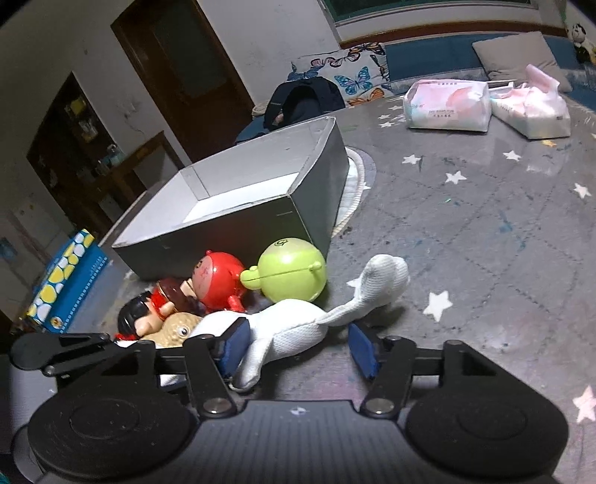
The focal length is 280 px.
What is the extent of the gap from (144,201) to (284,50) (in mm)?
1613

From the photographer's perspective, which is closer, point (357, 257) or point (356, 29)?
point (357, 257)

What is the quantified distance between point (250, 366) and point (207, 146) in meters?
2.735

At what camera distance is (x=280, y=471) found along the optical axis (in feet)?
0.125

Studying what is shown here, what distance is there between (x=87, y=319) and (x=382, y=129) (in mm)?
576

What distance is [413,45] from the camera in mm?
1248

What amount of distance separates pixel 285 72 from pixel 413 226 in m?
1.997

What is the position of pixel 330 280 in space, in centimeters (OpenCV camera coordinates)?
(2.6, 1.7, 21.7)

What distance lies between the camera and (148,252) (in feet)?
0.926

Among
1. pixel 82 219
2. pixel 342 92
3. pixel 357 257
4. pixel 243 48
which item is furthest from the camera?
pixel 82 219

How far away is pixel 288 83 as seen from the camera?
3.707ft

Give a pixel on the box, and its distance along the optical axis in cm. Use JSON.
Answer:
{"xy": [224, 238], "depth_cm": 23.4}

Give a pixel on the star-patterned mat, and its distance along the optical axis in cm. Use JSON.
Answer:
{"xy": [484, 242], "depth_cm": 17.5}

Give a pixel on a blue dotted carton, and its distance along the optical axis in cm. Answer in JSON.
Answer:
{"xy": [67, 283], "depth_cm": 39.8}

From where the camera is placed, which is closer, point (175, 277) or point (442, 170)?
point (442, 170)

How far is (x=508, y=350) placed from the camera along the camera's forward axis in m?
0.118

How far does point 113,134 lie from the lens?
230.6 cm

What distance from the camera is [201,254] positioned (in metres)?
0.258

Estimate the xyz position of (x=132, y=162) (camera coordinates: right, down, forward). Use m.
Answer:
(-1.408, -0.815, 1.936)

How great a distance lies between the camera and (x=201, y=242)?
24.3cm
